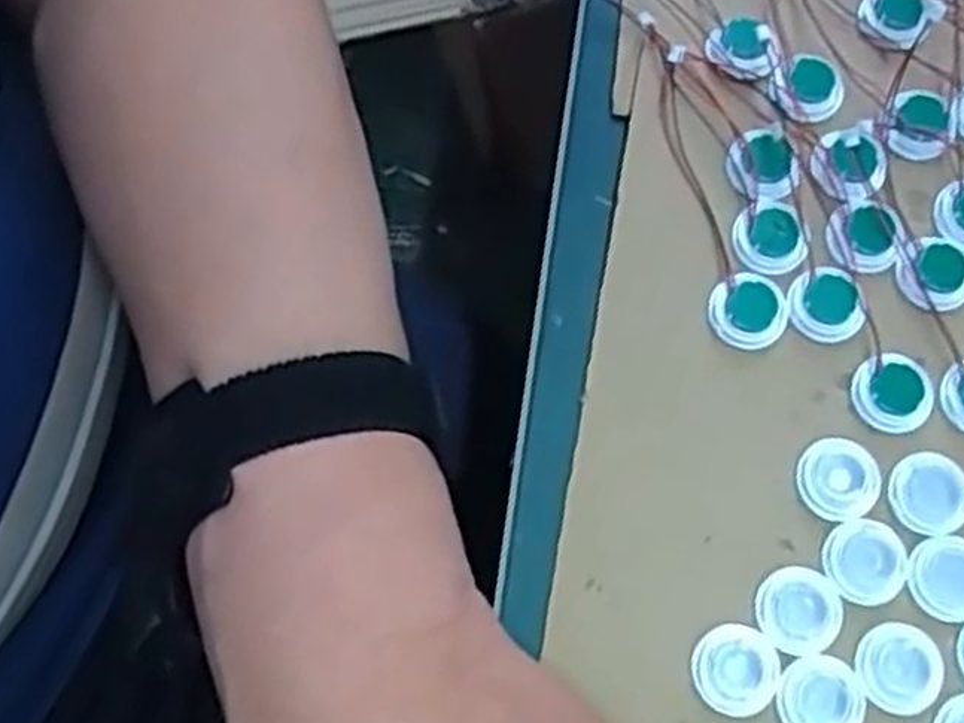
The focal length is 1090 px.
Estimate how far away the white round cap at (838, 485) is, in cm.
30.6
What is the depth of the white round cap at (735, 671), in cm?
29.0
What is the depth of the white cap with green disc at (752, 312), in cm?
32.2
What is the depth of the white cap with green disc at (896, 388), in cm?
31.4
